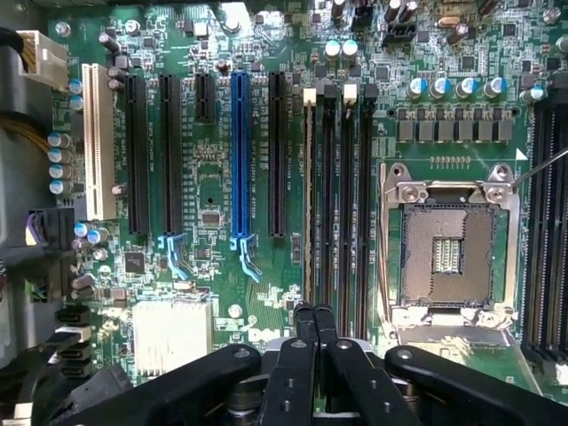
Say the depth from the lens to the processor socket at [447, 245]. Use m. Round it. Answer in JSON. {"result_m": 0.20}
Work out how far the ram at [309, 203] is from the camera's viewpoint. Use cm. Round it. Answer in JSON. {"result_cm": 20}
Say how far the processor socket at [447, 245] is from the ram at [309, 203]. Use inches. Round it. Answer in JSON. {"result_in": 3}
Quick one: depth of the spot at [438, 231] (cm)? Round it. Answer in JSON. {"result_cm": 19}
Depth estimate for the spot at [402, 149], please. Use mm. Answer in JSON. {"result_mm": 194}
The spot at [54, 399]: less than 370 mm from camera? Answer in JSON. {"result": true}
